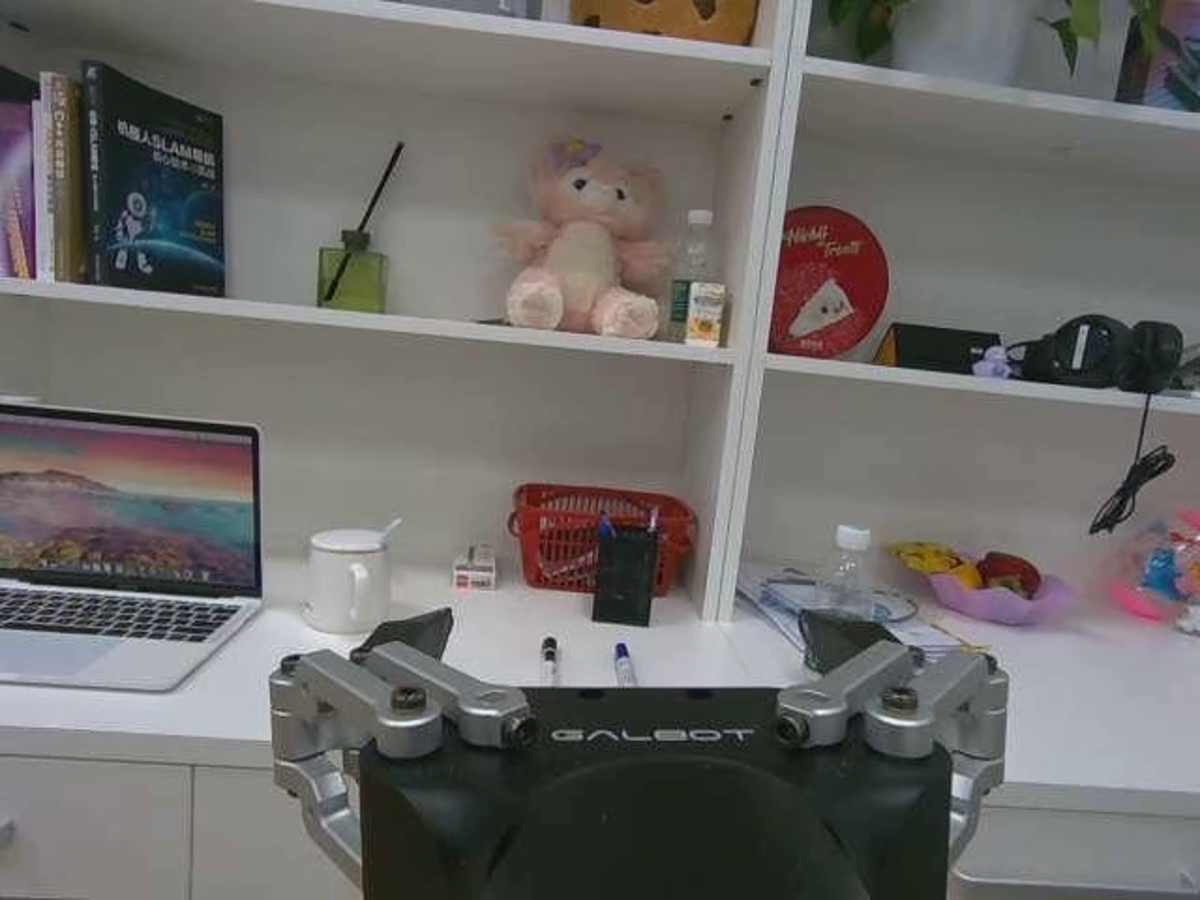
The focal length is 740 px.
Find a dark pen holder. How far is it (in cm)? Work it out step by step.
Position in the image: (625, 572)
Edges: (597, 572), (655, 578)
Size in the image = sqrt((655 - 597)**2 + (578 - 572)**2) = 58 px
Physical size ~ 7.1 cm
Depth = focal length * physical size / size in the image = 740 * 7.1 / 58 = 90.6 cm
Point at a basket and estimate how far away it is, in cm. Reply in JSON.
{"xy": [563, 537], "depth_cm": 97.8}
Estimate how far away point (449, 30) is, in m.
0.825
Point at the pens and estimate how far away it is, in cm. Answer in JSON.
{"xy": [625, 664], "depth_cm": 77.1}
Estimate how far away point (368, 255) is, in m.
1.038
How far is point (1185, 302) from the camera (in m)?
1.167
